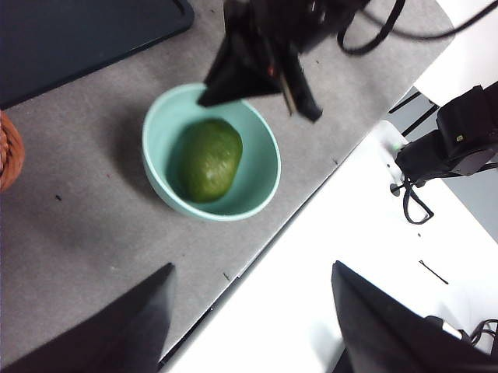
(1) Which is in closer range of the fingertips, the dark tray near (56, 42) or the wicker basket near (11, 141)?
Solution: the wicker basket
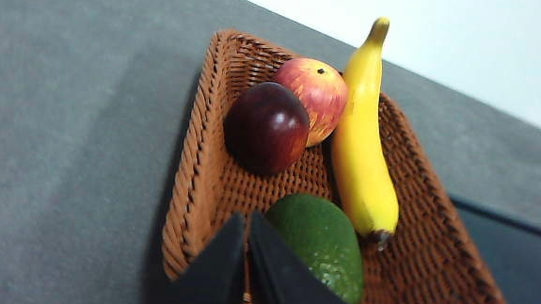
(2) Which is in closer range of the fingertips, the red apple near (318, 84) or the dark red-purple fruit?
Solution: the dark red-purple fruit
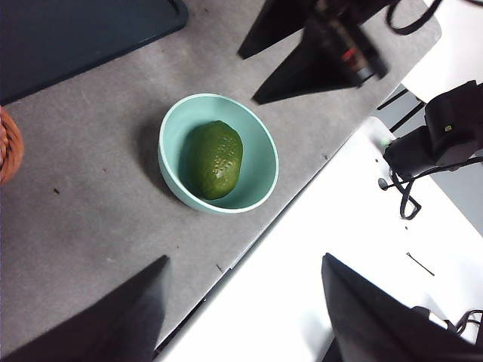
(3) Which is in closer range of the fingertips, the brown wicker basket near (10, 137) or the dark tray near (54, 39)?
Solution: the brown wicker basket
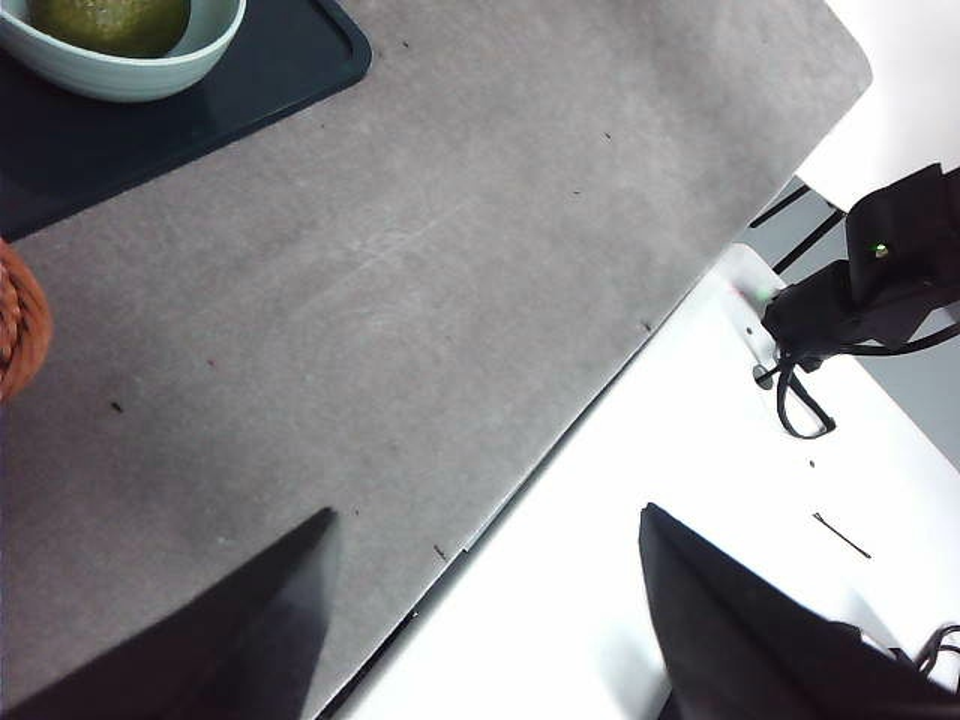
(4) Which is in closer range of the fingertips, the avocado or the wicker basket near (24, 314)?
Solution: the wicker basket
